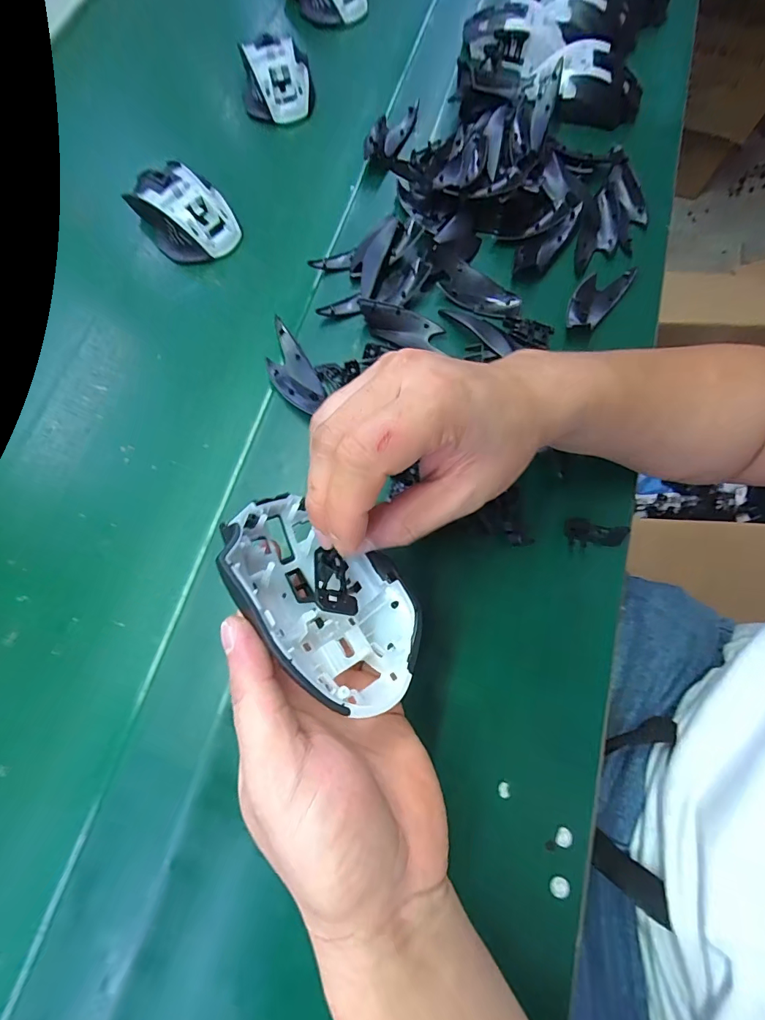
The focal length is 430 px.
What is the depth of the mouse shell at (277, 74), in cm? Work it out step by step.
Edges: (277, 36), (277, 126)
Real size ≈ 9.2 cm
Apparent size = 126 − 36 = 90 px
Distance from the camera = focal length × real size ÷ apparent size = 430 × 9.2 ÷ 90 = 44.0 cm
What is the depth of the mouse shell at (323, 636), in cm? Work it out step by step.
Edges: (247, 505), (402, 701)
Real size ≈ 12.5 cm
Apparent size = √((402 − 247)² + (701 − 505)²) = 250 px
Distance from the camera = focal length × real size ÷ apparent size = 430 × 12.5 ÷ 250 = 21.5 cm
